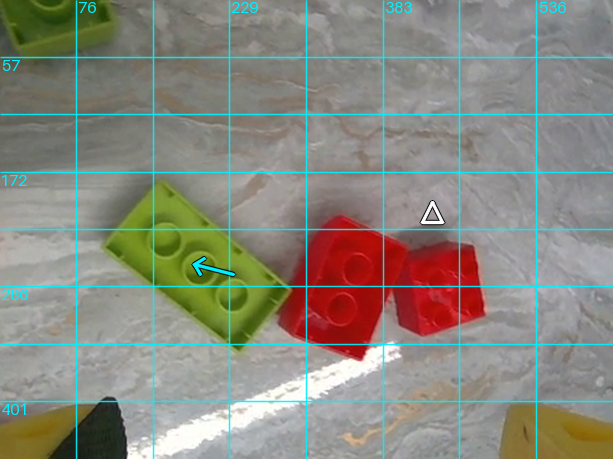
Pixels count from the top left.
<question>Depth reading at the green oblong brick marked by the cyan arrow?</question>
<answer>20.6 cm</answer>
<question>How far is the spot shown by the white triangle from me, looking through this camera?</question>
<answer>24.7 cm</answer>
